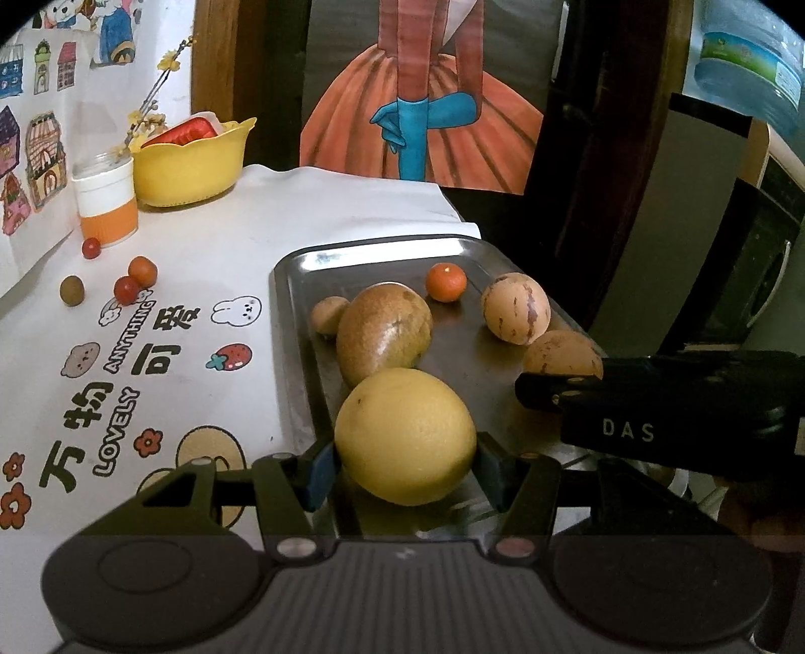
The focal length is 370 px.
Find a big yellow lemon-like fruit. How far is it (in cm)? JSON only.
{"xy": [403, 430], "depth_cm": 12.4}
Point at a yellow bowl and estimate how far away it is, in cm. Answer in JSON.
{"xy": [171, 175], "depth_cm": 36.4}
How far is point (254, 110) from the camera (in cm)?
61.4
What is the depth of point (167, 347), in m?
0.22
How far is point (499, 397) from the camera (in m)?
0.22
